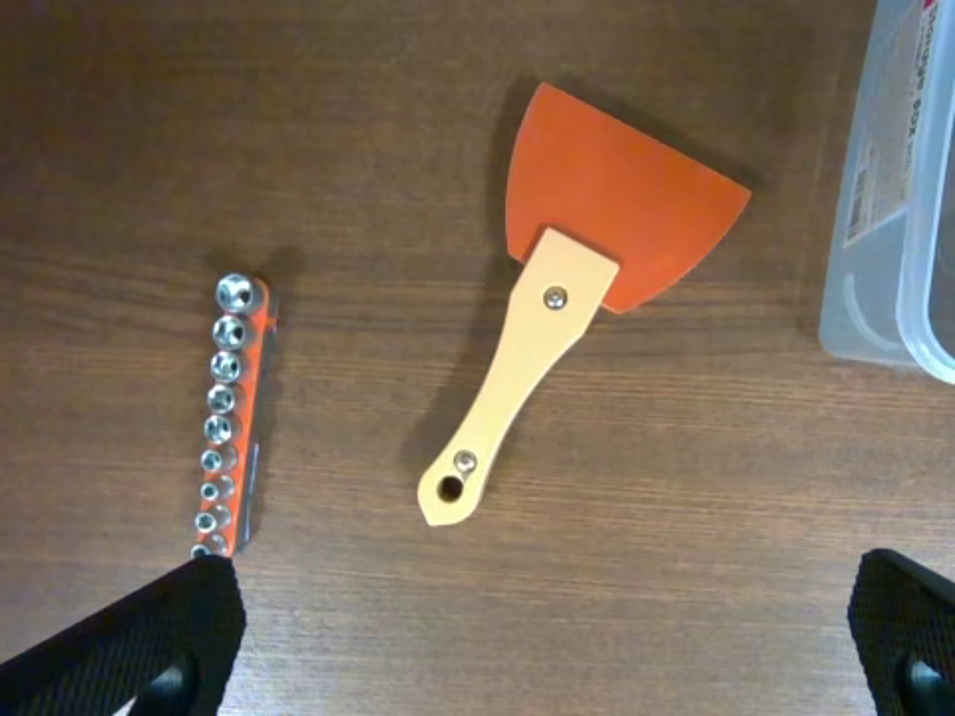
The lateral offset of the orange scraper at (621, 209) from the gripper fingertips is 2.9 cm right.
The wooden handle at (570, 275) lies roughly 17.9 cm from the fingertips.
Depth-wise, along the approach, the orange scraper lies in front of the fingers by 19.3 cm.
In tool coordinates, the vertical delta from the gripper's pointing axis to the orange scraper is 1.1 cm up.
